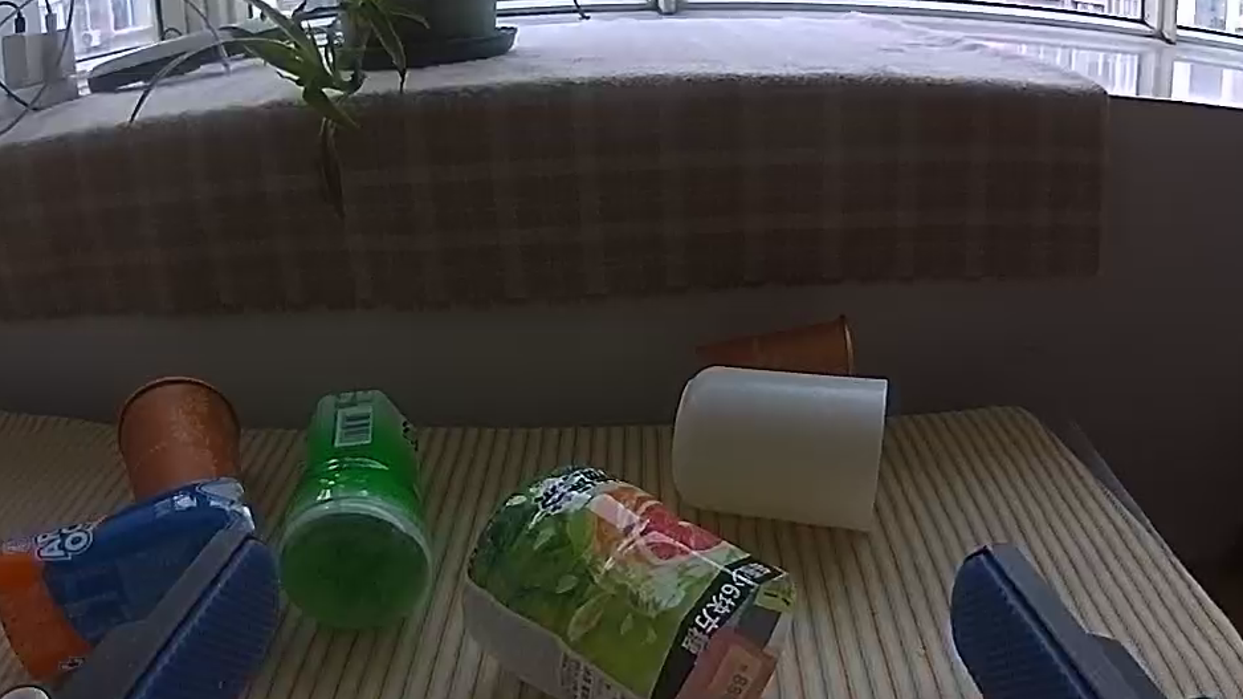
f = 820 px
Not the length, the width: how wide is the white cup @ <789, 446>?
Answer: ~9.5 centimeters
